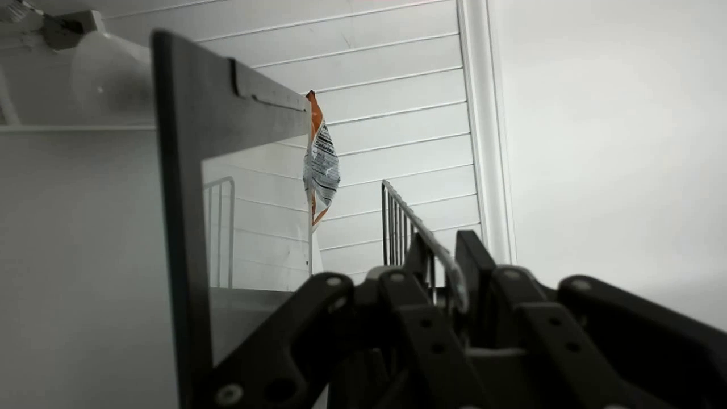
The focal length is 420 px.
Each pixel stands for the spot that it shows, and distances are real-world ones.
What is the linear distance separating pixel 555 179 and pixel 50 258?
1173 mm

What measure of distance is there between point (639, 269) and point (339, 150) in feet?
3.005

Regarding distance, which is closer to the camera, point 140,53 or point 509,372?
point 509,372

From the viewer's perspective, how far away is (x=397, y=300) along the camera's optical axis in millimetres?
113

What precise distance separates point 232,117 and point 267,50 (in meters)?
0.979

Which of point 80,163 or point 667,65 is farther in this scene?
point 667,65

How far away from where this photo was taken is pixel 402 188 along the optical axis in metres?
1.113

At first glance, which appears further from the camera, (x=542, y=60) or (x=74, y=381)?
(x=542, y=60)

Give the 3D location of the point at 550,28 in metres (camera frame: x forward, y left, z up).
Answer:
(1.035, -0.455, 0.446)

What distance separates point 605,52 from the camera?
105.3 cm

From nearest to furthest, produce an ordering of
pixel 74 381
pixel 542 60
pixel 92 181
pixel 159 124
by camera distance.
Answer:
pixel 159 124
pixel 74 381
pixel 92 181
pixel 542 60

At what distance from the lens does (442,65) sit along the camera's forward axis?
1041mm

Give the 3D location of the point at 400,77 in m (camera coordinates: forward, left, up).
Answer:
(1.043, -0.084, 0.326)

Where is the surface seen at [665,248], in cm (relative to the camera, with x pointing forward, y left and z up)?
(118.0, -84.6, -11.6)

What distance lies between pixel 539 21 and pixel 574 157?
1.172 ft

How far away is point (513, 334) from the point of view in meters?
0.106

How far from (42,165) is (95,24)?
105.4 cm

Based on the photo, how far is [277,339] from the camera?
0.320 feet

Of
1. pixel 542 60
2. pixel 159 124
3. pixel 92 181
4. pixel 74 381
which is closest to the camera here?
pixel 159 124

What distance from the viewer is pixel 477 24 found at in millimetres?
1023

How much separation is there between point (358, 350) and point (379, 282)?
0.070 ft

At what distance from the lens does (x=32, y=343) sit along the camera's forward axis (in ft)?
0.349

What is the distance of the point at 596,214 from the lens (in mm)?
1150
